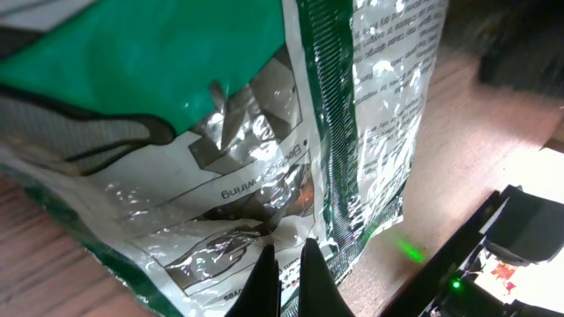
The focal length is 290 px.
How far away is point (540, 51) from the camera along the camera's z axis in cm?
9.3

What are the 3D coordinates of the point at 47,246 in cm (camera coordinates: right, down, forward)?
(-5.3, 2.0, 6.4)

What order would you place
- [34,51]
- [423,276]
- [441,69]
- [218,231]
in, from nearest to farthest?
[34,51], [218,231], [441,69], [423,276]

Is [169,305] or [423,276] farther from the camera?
[423,276]

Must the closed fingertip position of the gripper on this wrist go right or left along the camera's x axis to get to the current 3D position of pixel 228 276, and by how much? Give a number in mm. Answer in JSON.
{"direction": "left", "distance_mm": 18}

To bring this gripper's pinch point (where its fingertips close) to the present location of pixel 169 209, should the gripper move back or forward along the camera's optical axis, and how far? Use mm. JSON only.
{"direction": "back", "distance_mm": 19}

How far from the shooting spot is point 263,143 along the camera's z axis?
0.084 m

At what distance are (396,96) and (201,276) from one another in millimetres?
98

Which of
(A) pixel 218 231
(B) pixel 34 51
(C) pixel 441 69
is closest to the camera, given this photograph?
(B) pixel 34 51

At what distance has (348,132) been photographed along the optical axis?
0.350 feet

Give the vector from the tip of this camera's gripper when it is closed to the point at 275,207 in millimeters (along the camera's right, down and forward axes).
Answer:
(-2, -17, 6)

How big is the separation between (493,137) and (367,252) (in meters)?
0.191

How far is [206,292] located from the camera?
99mm

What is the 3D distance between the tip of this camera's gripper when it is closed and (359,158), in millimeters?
54

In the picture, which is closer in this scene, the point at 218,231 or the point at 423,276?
the point at 218,231

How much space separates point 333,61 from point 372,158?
56 mm

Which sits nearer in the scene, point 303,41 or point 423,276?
point 303,41

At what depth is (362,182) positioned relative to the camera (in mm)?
132

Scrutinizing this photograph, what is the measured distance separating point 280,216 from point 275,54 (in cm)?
5.8

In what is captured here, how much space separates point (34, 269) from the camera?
65 millimetres

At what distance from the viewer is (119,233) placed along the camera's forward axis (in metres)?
0.070

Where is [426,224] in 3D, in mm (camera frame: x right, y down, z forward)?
(137, 62, 271)

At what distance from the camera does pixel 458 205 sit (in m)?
0.326

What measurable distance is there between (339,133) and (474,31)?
3.32 inches

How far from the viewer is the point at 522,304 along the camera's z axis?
14.11 inches

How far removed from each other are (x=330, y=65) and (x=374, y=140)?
0.152 feet

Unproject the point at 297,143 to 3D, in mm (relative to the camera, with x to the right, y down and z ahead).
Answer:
(5, -5, 94)
